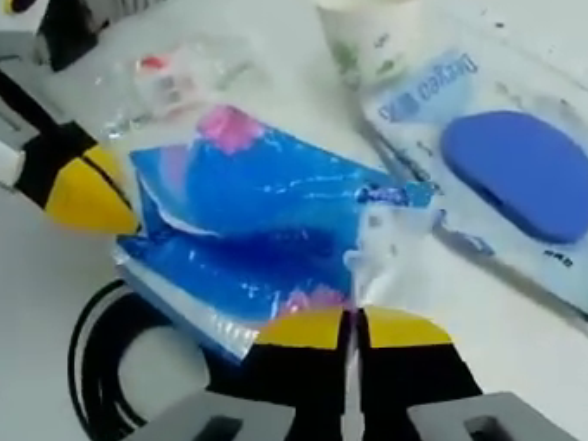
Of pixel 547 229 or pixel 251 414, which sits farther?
pixel 547 229

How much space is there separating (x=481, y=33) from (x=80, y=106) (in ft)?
1.520

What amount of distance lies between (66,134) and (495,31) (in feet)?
1.216

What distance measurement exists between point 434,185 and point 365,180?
6.3 centimetres

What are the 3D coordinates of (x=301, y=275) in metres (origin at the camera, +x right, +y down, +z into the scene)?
(0.003, 0.022, 0.147)

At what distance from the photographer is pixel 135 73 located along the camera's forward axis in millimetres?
272

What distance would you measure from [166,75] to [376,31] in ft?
0.561

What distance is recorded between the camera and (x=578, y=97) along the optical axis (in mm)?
212

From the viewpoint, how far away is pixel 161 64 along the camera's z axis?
26.9 cm

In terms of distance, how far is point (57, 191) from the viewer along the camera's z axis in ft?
0.482

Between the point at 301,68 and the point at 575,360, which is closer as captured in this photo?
the point at 575,360

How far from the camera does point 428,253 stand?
18.4cm

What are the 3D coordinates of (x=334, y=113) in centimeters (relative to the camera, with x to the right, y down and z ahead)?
(3.0, -8.0, 26.4)

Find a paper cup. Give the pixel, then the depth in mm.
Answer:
[372,25], 201 mm

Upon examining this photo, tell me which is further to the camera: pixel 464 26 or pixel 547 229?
pixel 464 26

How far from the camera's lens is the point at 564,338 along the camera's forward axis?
0.135 m

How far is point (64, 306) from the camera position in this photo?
216mm

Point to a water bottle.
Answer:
[170, 76]

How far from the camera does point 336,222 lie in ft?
0.490
